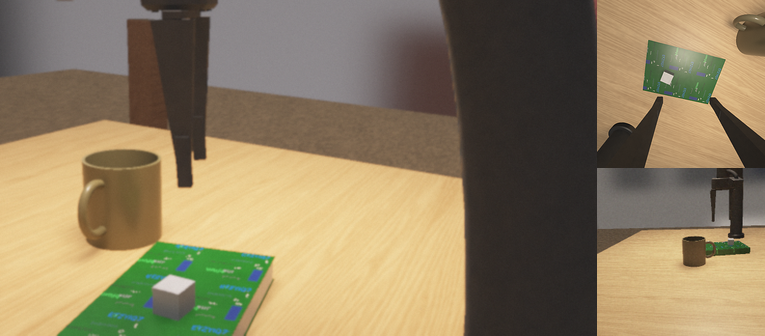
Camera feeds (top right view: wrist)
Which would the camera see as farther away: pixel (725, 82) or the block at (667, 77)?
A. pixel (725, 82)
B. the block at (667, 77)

A

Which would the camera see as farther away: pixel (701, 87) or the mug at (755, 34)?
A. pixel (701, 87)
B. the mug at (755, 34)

A

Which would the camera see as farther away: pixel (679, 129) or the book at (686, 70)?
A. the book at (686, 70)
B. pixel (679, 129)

B

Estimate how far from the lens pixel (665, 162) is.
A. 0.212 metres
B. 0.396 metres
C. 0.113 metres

B

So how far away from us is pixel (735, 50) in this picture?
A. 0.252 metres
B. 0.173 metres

A

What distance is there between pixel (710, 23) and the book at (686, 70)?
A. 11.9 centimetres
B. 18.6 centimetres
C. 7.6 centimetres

A

